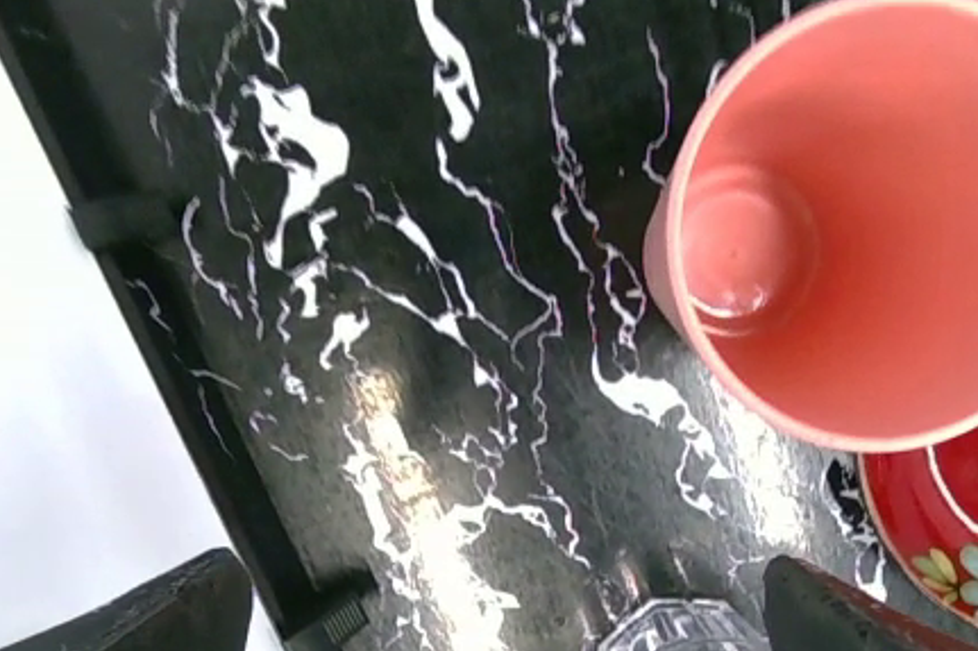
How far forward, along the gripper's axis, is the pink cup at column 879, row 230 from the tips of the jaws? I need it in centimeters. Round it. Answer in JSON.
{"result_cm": 12}

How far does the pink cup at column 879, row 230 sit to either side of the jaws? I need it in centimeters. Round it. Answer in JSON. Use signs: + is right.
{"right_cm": 10}

